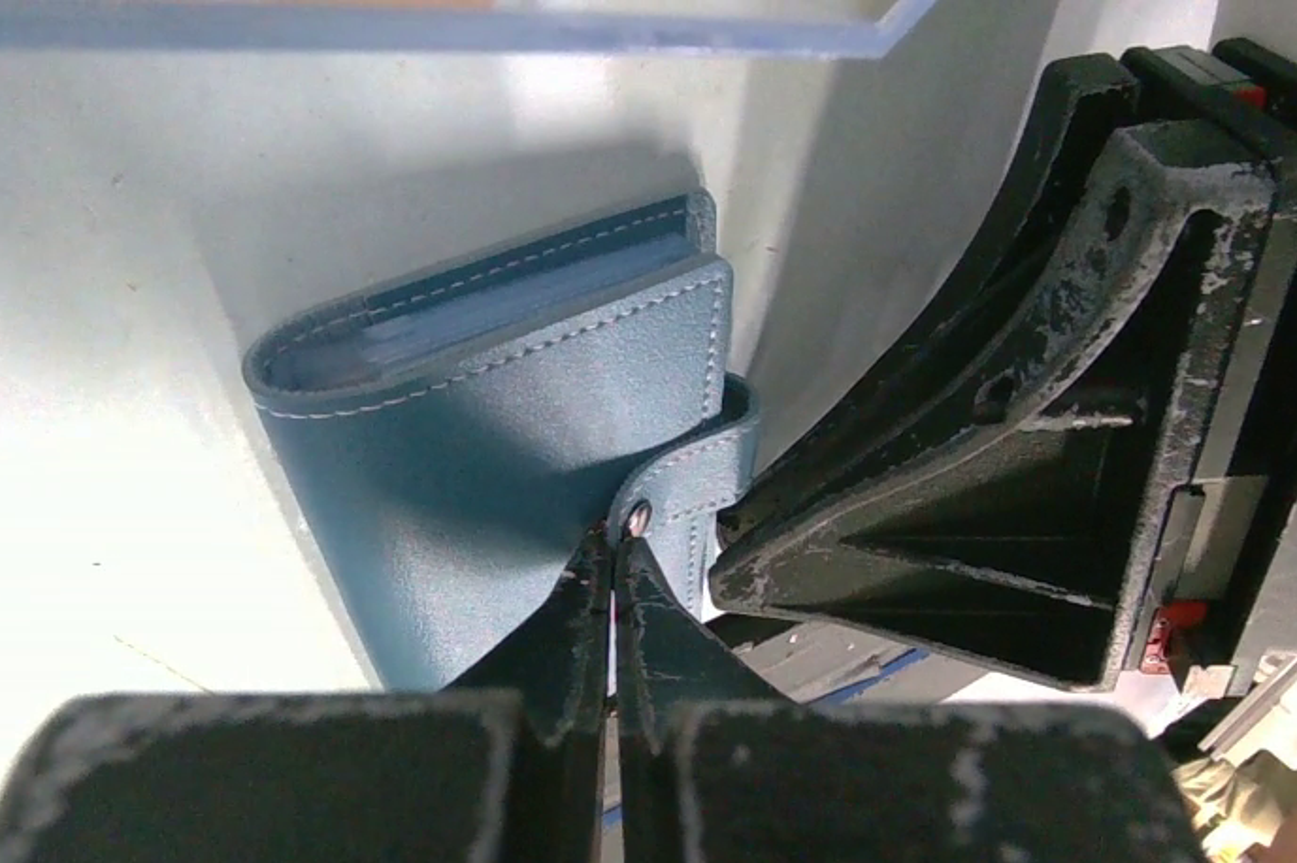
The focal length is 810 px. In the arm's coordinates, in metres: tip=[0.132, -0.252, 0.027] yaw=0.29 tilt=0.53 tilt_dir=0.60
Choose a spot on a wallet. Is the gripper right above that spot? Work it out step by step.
Wallet: pixel (498, 400)
Where the gripper would land: (564, 488)
Error right in the picture ≈ -0.018 m
Error up in the picture ≈ 0.041 m
Picture right, in the arm's axes = (cos(yaw), sin(yaw)) = (cos(0.29), sin(0.29)) = (0.958, 0.286)
Picture up, in the arm's axes = (-sin(yaw), cos(yaw)) = (-0.286, 0.958)
Move = error right × picture right + error up × picture up = -0.018 × (0.958, 0.286) + 0.041 × (-0.286, 0.958) = (-0.029, 0.034) m
Target = tip + move = (0.132, -0.252) + (-0.029, 0.034) = (0.103, -0.218) m
Distance to move = √((-0.029)² + 0.034²) = 0.045 m
Lined up (within 0.02 m)? 0.045 ≥ 0.02, so no
